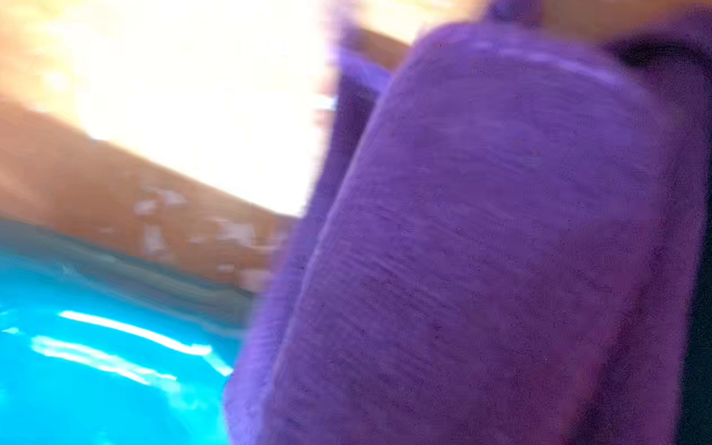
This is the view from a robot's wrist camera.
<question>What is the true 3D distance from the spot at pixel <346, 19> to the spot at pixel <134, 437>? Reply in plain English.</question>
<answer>The Euclidean distance from the spot at pixel <346, 19> to the spot at pixel <134, 437> measures 17.6 cm.</answer>
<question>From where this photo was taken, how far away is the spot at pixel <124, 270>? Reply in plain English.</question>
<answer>The estimated depth of the spot at pixel <124, 270> from the camera is 15.5 cm.</answer>
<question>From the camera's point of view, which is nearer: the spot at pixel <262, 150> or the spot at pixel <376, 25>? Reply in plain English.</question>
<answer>Comparing the spot at pixel <262, 150> and the spot at pixel <376, 25>, the smaller distance from the camera belongs to the spot at pixel <376, 25>.</answer>
